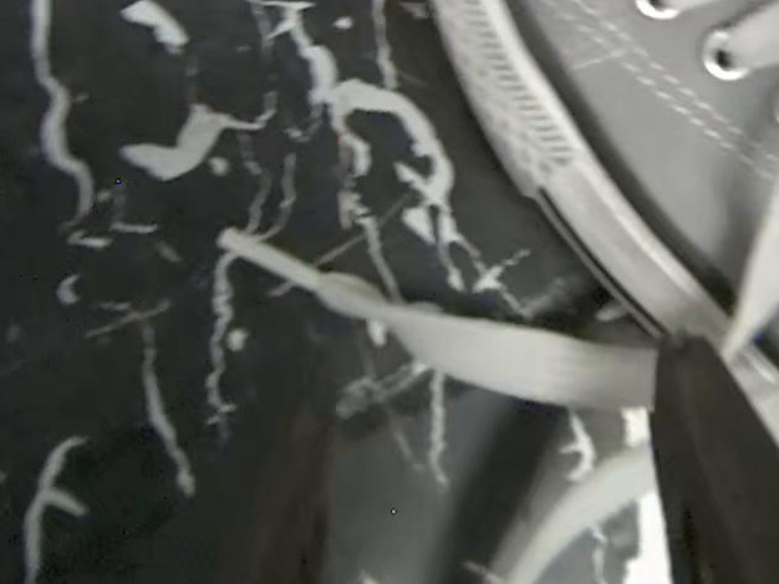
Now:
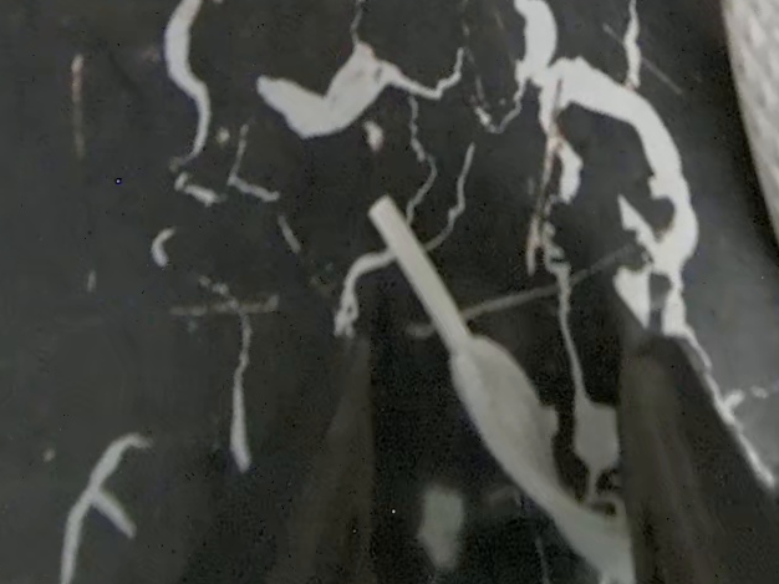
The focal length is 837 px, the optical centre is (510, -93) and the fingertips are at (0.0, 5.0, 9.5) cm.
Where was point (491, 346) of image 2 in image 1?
[343, 275]
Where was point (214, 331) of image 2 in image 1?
[122, 339]
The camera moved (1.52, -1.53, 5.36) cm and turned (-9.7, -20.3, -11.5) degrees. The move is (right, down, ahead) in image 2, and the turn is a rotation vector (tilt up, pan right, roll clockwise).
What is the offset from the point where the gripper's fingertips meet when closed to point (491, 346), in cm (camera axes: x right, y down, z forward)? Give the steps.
Same point in image 1: (343, 275)
Lens distortion: small
With the camera's turn undone = (343, 275) rotated by (9.7, 20.3, 11.5) degrees = (591, 102)
Shift in y = 102 − 346 = -244 px
Pixels from centre = 102 − (-93) = 195 px
Depth = (focal length × move down − pixels from centre × move ahead) ÷ shift = (837 × (-1.53) − 195 × 5.36) ÷ (-244) = (-1280.61 − 1045.2) ÷ (-244) = -2325.81 ÷ (-244) = 9.5 cm
Right of the camera ≈ -0.2 cm
Down from the camera ≈ 4.7 cm
Offset = (right, down, depth) − fingertips = (-0.2, 4.7, 9.5) − (0.0, 5.0, 9.5) = (-0.2, -0.3, 0.0) cm
Would the fingertips close on that exact spot? yes
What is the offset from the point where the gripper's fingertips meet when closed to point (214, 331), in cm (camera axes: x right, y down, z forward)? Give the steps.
Same point in image 1: (122, 339)
Lens distortion: small
With the camera's turn undone = (122, 339) rotated by (9.7, 20.3, 11.5) degrees = (403, 96)
Shift in y = 96 − 331 = -235 px
Pixels from centre = 96 − (-93) = 189 px
Depth = (focal length × move down − pixels from centre × move ahead) ÷ shift = (837 × (-1.53) − 189 × 5.36) ÷ (-235) = (-1280.61 − 1013.04) ÷ (-235) = -2293.65 ÷ (-235) = 9.8 cm
Right of the camera ≈ -3.4 cm
Down from the camera ≈ 4.6 cm
Offset = (right, down, depth) − fingertips = (-3.4, 4.6, 9.8) − (0.0, 5.0, 9.5) = (-3.4, -0.4, 0.3) cm
Would the fingertips close on that exact spot? maybe
